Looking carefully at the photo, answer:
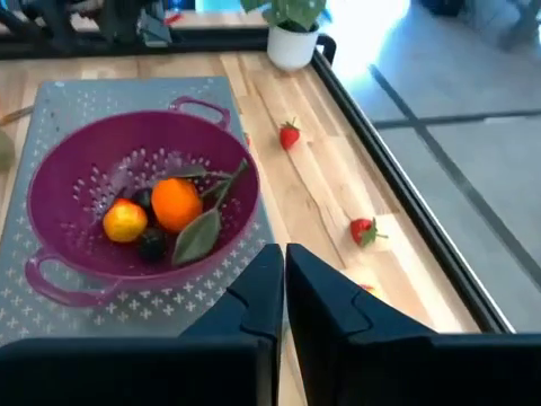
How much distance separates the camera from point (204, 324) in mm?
61

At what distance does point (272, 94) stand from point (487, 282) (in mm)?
1374

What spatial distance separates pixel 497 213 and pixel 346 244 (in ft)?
5.56

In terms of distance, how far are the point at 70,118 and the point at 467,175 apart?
2.05 meters

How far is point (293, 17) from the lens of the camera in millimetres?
595

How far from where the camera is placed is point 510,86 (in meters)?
2.67

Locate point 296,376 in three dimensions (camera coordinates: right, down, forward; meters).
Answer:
(0.027, 0.178, 0.377)

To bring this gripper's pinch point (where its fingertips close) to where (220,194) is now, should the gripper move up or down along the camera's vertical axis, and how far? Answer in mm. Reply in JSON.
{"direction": "up", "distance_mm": 25}

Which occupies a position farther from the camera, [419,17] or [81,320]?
[419,17]

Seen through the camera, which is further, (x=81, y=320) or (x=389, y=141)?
(x=389, y=141)

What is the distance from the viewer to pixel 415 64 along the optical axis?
2694 millimetres

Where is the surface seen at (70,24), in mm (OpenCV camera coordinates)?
(-276, -247, 492)

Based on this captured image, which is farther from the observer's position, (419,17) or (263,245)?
(419,17)

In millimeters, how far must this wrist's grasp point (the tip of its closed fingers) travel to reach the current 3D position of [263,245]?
200

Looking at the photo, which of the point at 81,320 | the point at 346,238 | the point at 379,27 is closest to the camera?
the point at 81,320

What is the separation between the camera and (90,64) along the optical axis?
65.8 centimetres

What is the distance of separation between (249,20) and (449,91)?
6.966ft

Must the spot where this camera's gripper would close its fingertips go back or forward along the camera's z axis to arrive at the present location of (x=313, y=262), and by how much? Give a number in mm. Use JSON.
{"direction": "back", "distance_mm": 17}

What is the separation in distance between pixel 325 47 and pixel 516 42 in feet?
10.64

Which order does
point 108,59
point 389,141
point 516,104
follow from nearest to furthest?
point 108,59, point 389,141, point 516,104

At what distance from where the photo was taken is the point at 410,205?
53.6 centimetres

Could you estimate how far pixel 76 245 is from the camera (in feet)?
0.83

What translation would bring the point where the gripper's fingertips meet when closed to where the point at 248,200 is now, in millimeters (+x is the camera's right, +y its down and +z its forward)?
(-23, -20, 159)

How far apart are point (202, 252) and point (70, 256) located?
8.8 cm

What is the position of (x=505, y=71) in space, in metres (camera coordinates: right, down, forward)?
(1.778, -0.994, 2.815)

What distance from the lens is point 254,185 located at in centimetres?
26.7

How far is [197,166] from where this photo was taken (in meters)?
0.30
